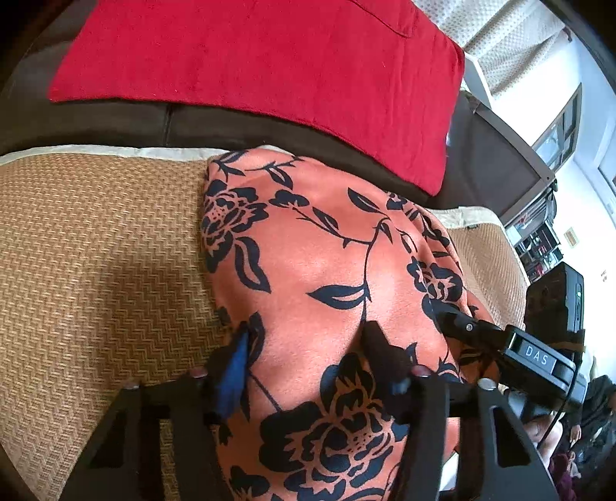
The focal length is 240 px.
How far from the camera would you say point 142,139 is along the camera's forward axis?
0.290 metres

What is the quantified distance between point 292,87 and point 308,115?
2.55 inches

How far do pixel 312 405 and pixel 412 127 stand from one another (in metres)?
0.641

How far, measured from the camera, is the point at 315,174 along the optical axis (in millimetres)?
224

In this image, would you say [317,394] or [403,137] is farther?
[403,137]

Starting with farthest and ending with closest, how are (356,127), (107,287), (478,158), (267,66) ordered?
(478,158), (356,127), (267,66), (107,287)

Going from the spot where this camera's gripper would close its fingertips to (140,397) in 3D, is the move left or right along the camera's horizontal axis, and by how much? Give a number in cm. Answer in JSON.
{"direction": "left", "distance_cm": 5.9}

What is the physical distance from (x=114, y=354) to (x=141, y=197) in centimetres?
16.8

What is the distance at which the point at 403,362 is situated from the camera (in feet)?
0.290

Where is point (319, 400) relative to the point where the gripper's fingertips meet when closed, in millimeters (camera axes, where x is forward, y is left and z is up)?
(-23, -6, -35)

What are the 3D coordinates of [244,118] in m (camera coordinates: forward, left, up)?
(0.356, 0.112, 0.256)

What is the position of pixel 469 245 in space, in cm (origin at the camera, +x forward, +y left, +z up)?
(53.3, -43.7, 4.9)

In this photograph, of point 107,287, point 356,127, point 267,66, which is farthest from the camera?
point 356,127

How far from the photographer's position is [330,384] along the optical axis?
0.370 ft

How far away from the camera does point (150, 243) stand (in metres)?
0.194

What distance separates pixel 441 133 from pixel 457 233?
308mm

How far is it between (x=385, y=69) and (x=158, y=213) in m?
0.554

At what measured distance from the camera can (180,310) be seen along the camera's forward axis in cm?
17.8

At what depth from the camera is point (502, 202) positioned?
67.3 centimetres

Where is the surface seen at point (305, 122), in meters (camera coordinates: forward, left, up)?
(0.401, 0.004, 0.270)

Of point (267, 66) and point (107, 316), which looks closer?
point (107, 316)

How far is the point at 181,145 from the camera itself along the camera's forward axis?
333 mm

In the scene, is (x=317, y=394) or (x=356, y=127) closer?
(x=317, y=394)

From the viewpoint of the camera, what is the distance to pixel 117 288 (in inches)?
6.14

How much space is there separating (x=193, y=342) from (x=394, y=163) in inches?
22.54

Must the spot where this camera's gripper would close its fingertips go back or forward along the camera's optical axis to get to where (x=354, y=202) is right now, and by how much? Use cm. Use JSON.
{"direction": "forward", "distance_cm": 8.2}

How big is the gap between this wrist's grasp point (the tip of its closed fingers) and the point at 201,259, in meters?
0.138
